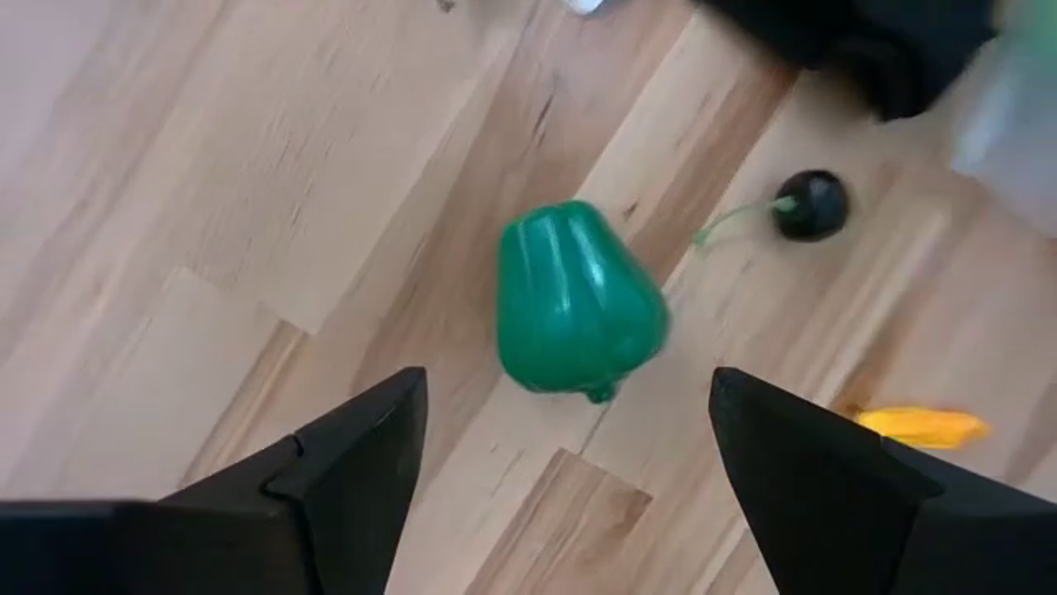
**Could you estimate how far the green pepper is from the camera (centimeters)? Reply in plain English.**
Somewhere near 14.0 cm.

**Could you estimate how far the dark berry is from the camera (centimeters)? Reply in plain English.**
Somewhere near 17.4 cm.

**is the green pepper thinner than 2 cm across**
No.

